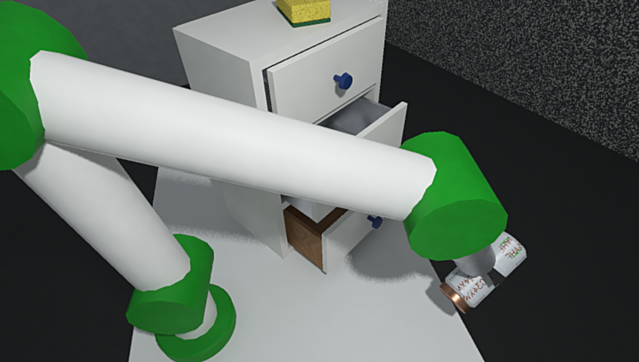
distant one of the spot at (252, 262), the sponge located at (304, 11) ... The spot at (252, 262).
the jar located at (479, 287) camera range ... 56.9 centimeters.
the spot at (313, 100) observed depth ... 57.3 centimeters.
